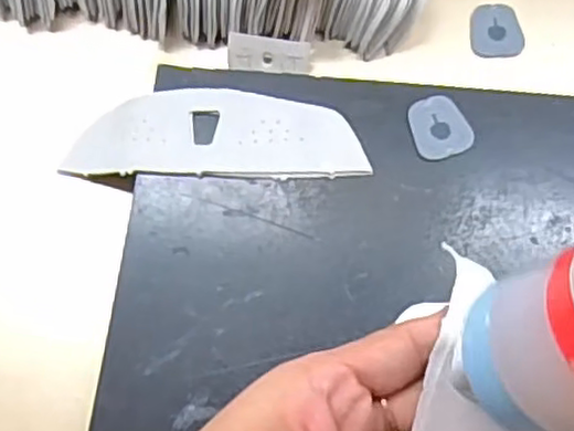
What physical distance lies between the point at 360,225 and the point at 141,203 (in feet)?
0.416

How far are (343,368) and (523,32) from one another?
328 millimetres

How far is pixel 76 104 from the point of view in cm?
47.4

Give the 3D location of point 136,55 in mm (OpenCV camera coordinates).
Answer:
(-99, -105, 482)

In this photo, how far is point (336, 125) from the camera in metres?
0.434

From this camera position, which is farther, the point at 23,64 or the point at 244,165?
the point at 23,64

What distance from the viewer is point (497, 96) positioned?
0.433 metres

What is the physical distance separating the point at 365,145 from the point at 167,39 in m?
0.154

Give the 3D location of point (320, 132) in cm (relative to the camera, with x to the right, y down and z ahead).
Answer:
(2.0, -4.9, 43.3)

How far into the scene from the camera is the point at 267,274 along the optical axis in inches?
16.16

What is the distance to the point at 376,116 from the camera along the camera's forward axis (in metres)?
0.437

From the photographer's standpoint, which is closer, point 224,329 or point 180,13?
point 224,329

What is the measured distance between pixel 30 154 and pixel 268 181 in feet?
0.508

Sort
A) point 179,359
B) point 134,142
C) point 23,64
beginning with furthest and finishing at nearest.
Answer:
1. point 23,64
2. point 134,142
3. point 179,359

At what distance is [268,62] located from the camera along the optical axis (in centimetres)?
46.9

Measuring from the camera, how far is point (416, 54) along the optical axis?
47.8cm

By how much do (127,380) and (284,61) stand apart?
218 millimetres

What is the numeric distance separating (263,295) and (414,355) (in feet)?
0.591

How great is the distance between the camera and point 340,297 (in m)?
0.402

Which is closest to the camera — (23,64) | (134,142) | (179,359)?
(179,359)

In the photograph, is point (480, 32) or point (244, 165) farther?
point (480, 32)

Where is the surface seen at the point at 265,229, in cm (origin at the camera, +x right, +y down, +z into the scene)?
(-1.2, 0.8, 41.9)

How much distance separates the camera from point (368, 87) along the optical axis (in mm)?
444
